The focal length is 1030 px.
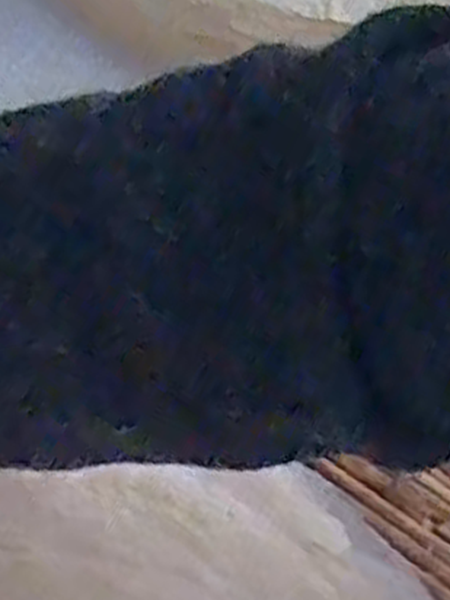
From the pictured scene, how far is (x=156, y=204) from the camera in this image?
0.749 feet

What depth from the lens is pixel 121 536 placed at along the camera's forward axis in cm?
38.9

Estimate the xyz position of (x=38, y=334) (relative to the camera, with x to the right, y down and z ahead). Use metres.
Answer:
(-0.043, 0.008, 0.244)

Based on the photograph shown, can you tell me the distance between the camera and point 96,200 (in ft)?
0.767

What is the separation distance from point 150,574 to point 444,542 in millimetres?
130

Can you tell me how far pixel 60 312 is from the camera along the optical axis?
0.789 feet

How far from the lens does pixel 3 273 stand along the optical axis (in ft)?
0.795

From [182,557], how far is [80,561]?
1.52 inches

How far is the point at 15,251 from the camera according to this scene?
0.241 meters

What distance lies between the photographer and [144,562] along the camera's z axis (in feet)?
1.268

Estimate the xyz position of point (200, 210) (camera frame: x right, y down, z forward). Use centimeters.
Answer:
(-0.5, -2.0, 22.5)

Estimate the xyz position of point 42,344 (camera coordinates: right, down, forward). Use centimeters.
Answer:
(-4.2, 1.0, 24.6)

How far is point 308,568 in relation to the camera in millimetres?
406

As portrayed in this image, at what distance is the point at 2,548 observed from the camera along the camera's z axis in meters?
0.375
